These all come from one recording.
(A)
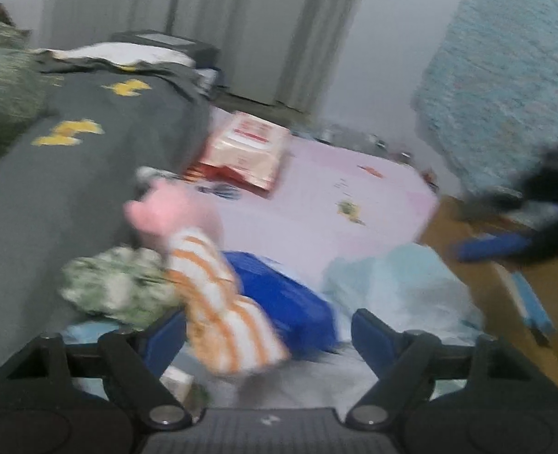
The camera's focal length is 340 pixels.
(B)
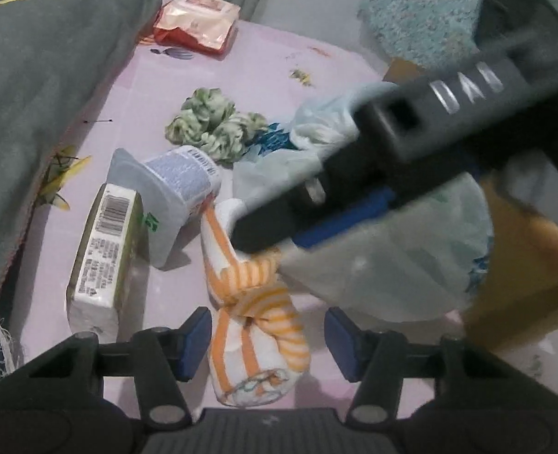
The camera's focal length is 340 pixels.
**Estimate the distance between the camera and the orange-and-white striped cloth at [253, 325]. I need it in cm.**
16.9 cm

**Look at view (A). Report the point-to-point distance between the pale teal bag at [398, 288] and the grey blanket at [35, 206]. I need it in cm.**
32.7 cm

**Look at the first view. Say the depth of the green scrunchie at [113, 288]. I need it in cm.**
21.3 cm

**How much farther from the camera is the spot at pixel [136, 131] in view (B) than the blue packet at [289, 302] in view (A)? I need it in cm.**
4.1 cm

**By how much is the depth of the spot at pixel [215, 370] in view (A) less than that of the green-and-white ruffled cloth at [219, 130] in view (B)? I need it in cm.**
10.2 cm

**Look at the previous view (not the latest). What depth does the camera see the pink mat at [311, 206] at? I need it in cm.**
52.7 cm

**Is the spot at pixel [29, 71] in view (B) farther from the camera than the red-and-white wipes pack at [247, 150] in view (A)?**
No

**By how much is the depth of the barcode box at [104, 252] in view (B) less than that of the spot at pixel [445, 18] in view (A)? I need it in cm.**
149.8 cm

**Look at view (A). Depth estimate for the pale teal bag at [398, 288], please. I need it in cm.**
29.3 cm

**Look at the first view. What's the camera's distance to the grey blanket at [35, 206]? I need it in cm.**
23.8 cm

